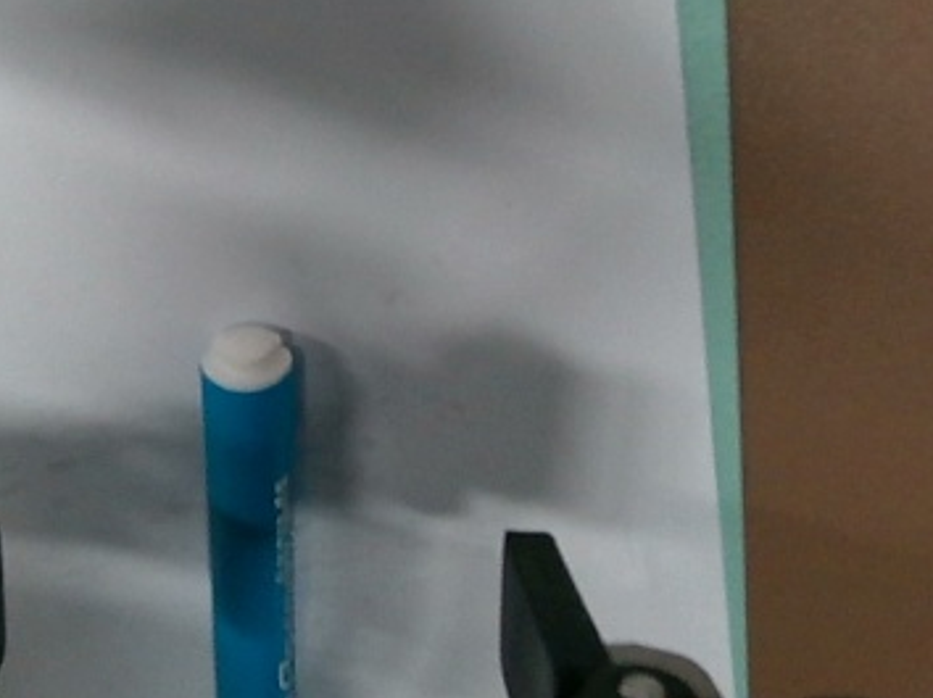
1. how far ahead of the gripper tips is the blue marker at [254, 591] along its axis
14 millimeters.
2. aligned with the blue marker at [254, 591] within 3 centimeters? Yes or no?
Yes.
